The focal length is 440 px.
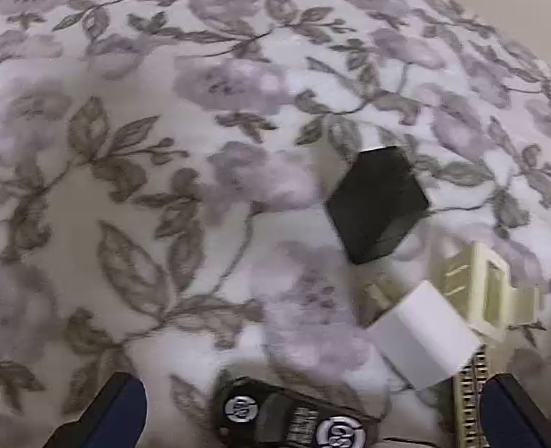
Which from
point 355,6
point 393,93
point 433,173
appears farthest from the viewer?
point 355,6

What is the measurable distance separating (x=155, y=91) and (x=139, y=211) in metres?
0.087

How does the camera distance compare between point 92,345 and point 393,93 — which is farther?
point 393,93

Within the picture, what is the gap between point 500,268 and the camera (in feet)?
0.739

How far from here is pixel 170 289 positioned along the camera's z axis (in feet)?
0.687

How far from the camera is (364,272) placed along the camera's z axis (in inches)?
9.21

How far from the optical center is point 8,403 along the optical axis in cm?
16.6

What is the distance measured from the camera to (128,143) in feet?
0.799

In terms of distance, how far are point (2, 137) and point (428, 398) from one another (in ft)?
0.944

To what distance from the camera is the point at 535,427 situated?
0.249ft

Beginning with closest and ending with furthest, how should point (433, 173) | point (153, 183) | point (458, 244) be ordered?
point (153, 183) → point (458, 244) → point (433, 173)

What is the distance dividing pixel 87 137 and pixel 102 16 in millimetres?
125

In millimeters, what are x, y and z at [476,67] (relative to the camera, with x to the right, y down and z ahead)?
(178, -146, 352)

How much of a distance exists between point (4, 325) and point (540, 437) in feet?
0.720

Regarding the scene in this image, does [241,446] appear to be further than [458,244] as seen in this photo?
No

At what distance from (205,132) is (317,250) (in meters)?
0.097

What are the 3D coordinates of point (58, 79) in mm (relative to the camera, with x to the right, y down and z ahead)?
(-144, -96, 254)

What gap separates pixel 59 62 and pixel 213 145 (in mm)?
130

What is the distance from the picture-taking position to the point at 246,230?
0.232 m

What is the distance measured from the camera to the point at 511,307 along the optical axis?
0.709 ft

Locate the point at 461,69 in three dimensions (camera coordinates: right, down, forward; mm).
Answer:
(159, -139, 345)

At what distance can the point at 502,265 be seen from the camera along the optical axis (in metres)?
0.226

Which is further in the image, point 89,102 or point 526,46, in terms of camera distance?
point 526,46
